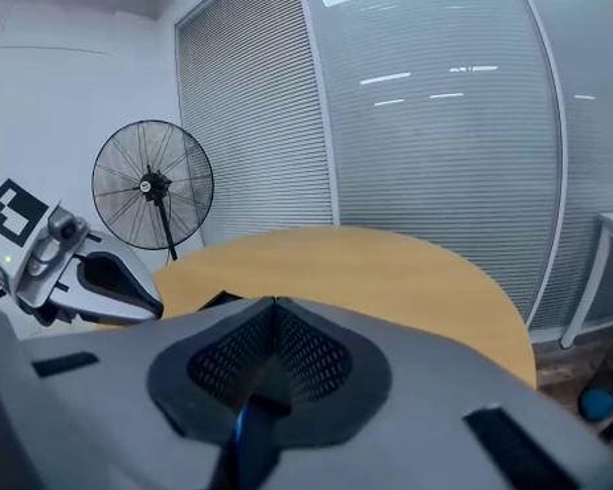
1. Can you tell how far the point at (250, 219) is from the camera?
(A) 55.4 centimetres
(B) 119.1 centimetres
B
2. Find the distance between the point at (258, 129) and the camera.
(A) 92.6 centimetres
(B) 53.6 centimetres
A
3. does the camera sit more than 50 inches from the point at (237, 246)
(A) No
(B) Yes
A
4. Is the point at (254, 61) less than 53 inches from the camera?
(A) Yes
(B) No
A
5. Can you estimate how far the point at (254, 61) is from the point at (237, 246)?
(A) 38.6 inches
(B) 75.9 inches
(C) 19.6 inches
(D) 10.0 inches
A
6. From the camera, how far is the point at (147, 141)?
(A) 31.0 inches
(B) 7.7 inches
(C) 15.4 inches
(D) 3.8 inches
A
